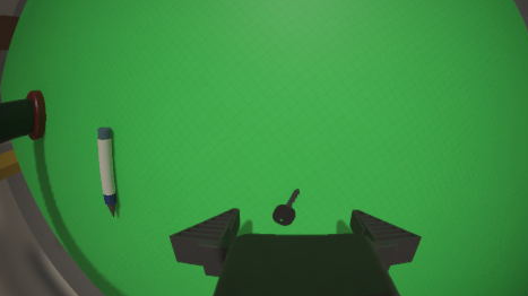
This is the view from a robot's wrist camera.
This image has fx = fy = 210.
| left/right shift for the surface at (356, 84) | Right by 2.1 inches |
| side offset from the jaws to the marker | Left by 8.4 inches |
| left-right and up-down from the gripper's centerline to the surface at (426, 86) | Right by 4.9 inches, up by 4.1 inches |
